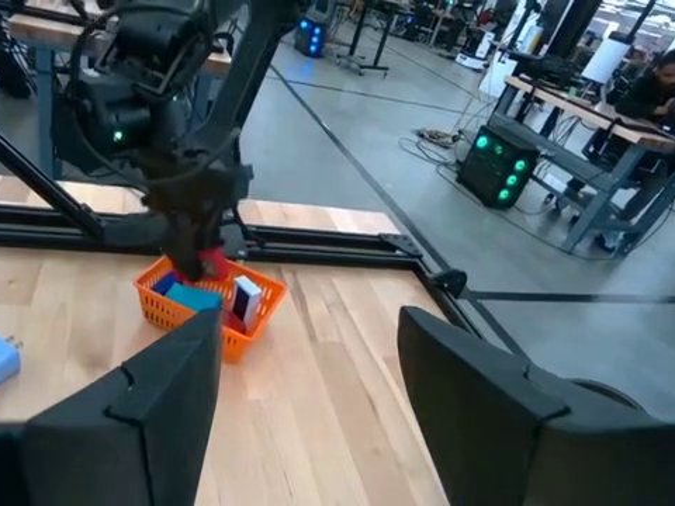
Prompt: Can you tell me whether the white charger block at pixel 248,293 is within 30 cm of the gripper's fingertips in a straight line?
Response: No

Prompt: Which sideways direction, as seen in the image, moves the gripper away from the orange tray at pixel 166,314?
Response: Right

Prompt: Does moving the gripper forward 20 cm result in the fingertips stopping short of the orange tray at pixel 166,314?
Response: Yes

